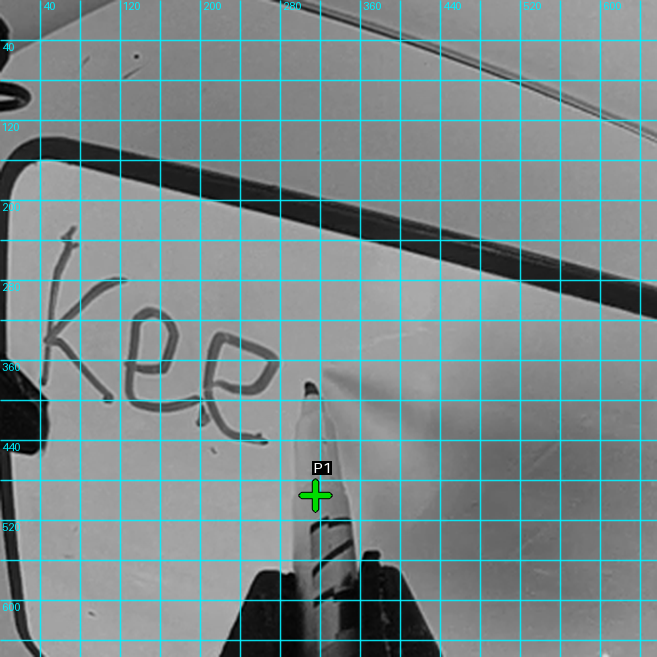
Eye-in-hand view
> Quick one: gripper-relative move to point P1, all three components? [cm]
left by 0.4 centimeters, up by 0.2 centimeters and forward by 2.0 centimeters
